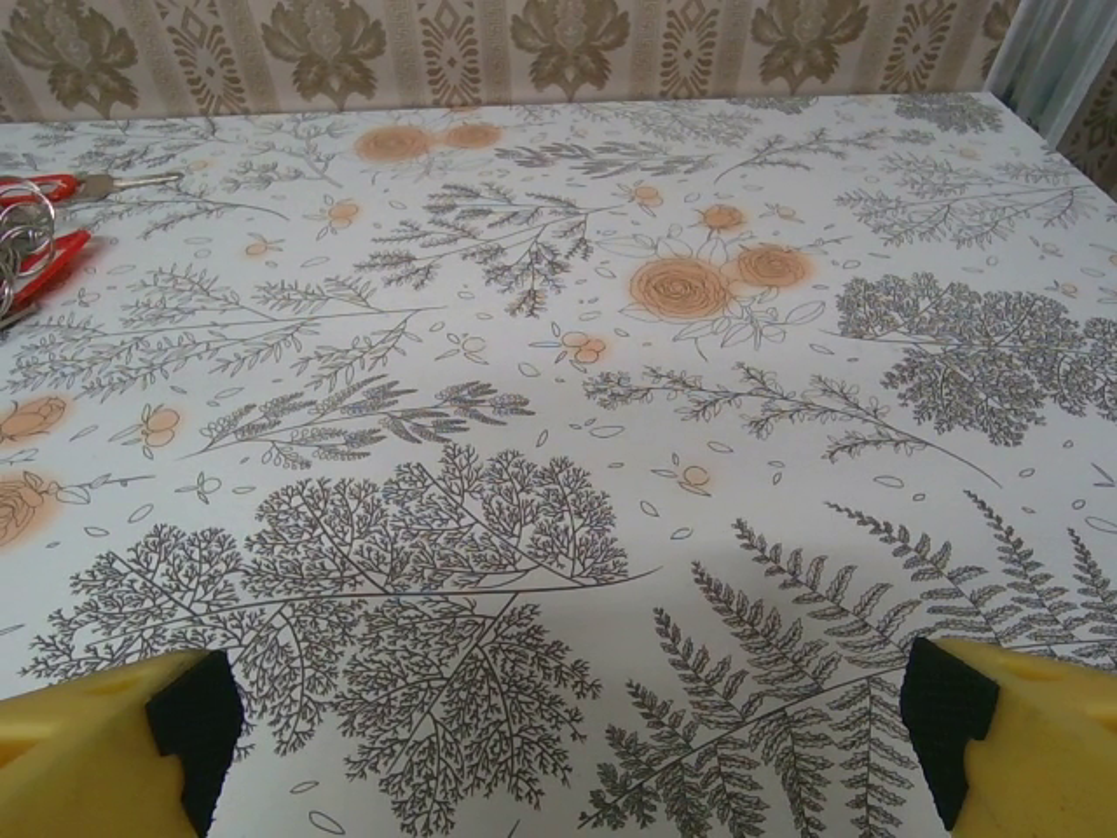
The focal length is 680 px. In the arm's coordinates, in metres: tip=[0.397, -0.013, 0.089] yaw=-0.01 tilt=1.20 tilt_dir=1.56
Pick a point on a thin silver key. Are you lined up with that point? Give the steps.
Thin silver key: pixel (98, 187)
Going straight down, the gripper lands at: (574, 819)
Offset right in the image ≈ -0.222 m
Offset up in the image ≈ 0.269 m
Image right, in the arm's axes = (cos(yaw), sin(yaw)) = (cos(-0.01), sin(-0.01)) = (1.000, -0.010)
Image up, in the arm's axes = (-sin(yaw), cos(yaw)) = (0.010, 1.000)
Move = offset right × image right + offset up × image up = -0.222 × (1.000, -0.010) + 0.269 × (0.010, 1.000) = (-0.219, 0.271) m
Target = tip + move = (0.397, -0.013) + (-0.219, 0.271) = (0.178, 0.258) m
Length of the move = √((-0.219)² + 0.271²) = 0.348 m
Lined up (within 0.02 m)? 0.348 ≥ 0.02, so no
